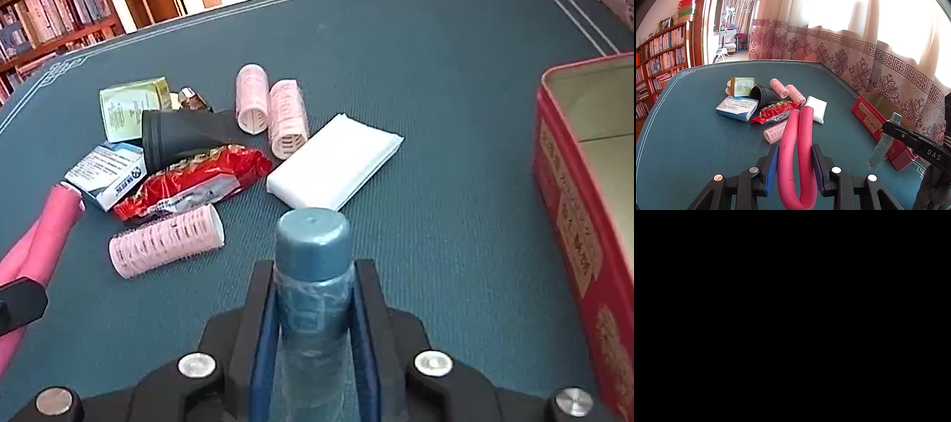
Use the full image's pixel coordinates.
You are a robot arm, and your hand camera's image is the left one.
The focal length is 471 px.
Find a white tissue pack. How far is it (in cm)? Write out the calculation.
Pixel: (336, 161)
Edges: (289, 207), (371, 126)
Apparent span = sqrt((371 - 289)^2 + (207 - 126)^2) = 115 px
Physical span ≈ 7.5 cm
Distance from the camera = focal length * physical span / apparent span = 471 * 7.5 / 115 = 30.7 cm
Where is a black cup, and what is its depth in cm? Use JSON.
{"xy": [183, 130], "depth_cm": 33.3}
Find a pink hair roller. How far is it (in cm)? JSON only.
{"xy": [167, 241], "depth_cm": 26.9}
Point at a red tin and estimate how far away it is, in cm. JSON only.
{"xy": [574, 214], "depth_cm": 18.3}
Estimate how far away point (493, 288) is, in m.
0.207
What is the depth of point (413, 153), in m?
0.300
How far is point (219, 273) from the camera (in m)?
0.263
